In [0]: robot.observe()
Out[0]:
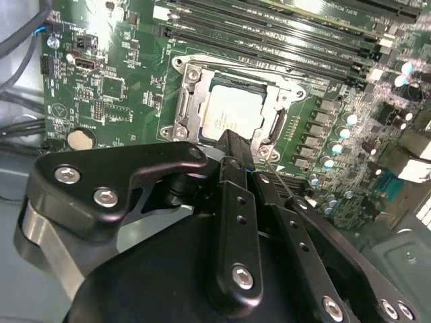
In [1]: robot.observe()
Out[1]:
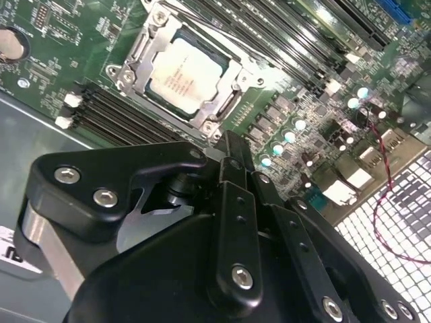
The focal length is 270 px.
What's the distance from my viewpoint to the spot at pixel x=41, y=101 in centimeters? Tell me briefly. 20.9 cm, roughly.
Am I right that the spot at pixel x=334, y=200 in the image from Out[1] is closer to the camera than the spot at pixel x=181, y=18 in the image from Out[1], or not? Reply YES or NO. NO.
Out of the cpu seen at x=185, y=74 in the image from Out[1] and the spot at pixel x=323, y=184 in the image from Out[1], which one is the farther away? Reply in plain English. Looks like the spot at pixel x=323, y=184 in the image from Out[1].
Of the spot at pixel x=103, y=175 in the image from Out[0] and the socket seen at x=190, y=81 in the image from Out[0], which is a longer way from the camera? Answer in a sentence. The socket seen at x=190, y=81 in the image from Out[0] is the more distant one.
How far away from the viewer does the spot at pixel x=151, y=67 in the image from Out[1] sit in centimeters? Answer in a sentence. It's about 18.9 cm away.
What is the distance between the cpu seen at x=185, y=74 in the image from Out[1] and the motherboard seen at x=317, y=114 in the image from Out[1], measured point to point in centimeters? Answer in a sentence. It's about 10.8 cm.
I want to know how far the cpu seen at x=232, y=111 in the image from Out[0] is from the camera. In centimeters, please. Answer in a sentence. It's 20.4 cm away.
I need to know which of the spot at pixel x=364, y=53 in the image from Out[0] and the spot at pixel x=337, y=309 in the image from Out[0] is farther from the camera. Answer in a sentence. The spot at pixel x=364, y=53 in the image from Out[0] is the farther one.
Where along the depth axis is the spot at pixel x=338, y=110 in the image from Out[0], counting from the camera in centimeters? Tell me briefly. Close to 21.3 cm.
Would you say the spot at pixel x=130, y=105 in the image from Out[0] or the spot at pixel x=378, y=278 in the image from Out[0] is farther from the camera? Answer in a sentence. My answer is the spot at pixel x=130, y=105 in the image from Out[0].
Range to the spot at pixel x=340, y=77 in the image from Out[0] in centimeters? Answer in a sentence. I'd say 19.7 cm.
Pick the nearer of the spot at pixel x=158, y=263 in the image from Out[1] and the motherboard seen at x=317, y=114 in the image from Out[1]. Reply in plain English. The spot at pixel x=158, y=263 in the image from Out[1], I think.
